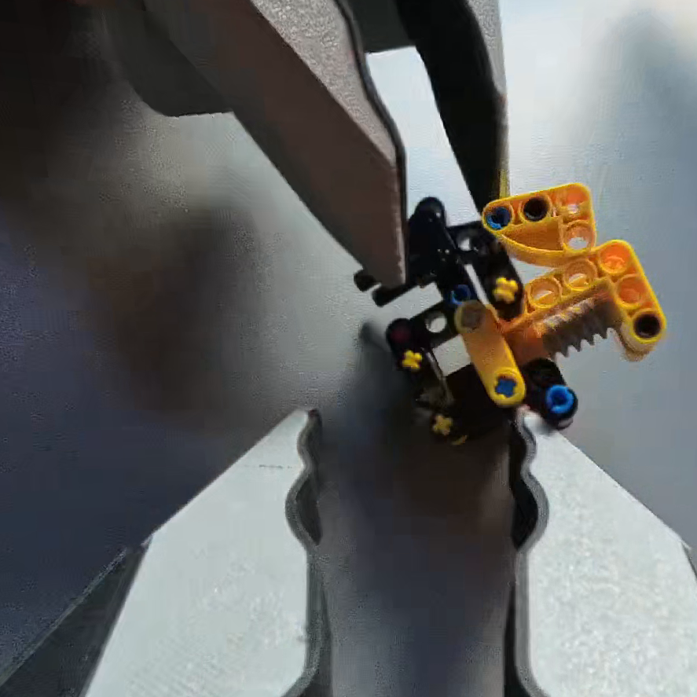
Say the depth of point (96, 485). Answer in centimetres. around 14.1 centimetres
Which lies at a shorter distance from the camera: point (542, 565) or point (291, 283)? point (542, 565)
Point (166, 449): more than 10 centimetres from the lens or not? yes
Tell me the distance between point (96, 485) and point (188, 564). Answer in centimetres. around 6.1 centimetres
